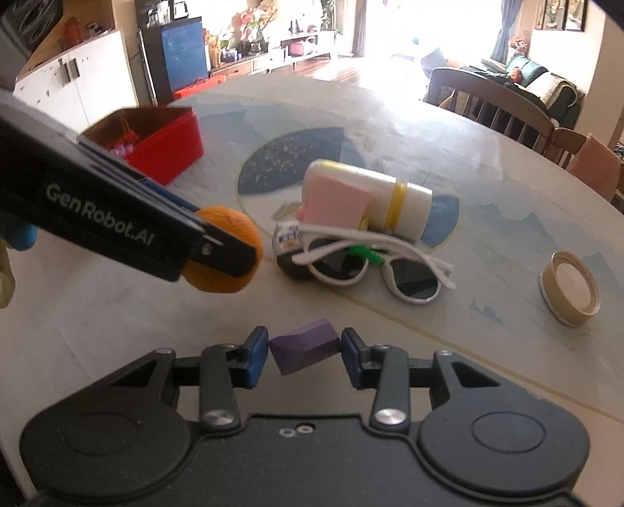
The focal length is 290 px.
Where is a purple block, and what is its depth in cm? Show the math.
Position in the image: (304, 345)
Edges: (274, 359), (337, 334)
Apparent size = sqrt((337 - 274)^2 + (359 - 334)^2) = 68 px
Real size: about 3.3 cm
Depth = focal length * real size / apparent size = 290 * 3.3 / 68 = 14.1 cm
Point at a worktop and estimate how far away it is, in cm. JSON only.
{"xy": [488, 218], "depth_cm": 26.6}
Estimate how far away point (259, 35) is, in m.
2.369
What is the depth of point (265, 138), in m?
0.355
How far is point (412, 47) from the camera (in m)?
2.429
